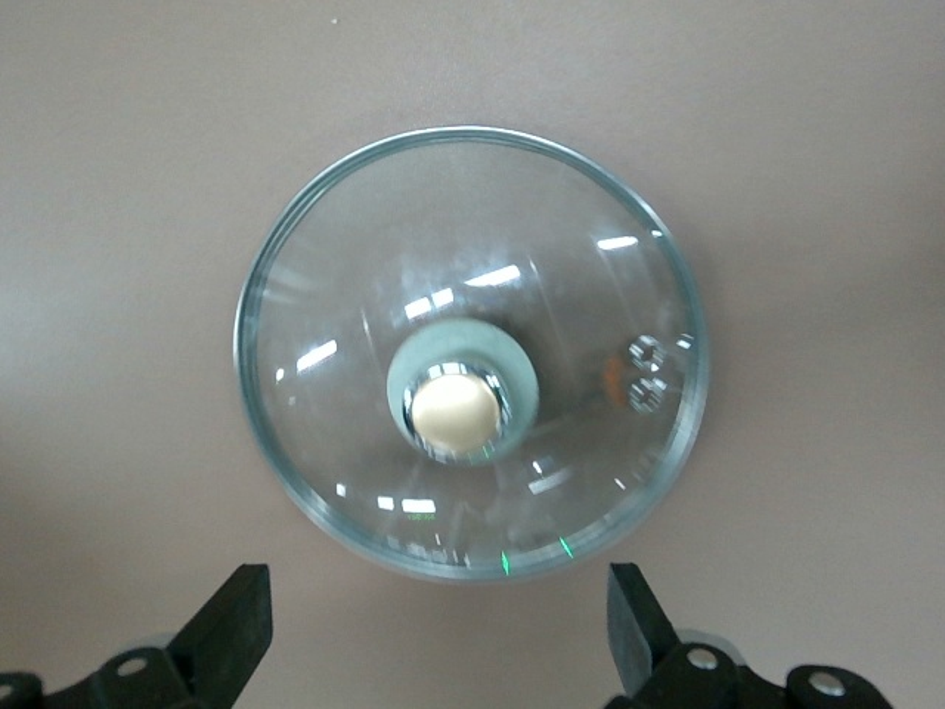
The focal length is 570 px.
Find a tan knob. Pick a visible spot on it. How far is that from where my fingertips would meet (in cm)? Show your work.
Where the fingertips would meet: pixel (441, 577), depth ≈ 16.4 cm
Tan knob: pixel (455, 412), depth ≈ 24.3 cm
Ahead = object depth − fingertip depth = 24.3 − 16.4 = 7.9 cm
Right of the fingertips ≈ 0.1 cm
Down from the fingertips ≈ -4.0 cm
Distance = √(ahead² + right² + down²) = √(7.9² + 0.1² + (-4.0)²) = 8.9 cm
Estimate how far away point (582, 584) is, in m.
0.32
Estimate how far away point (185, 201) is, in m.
0.28
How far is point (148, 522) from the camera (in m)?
0.33
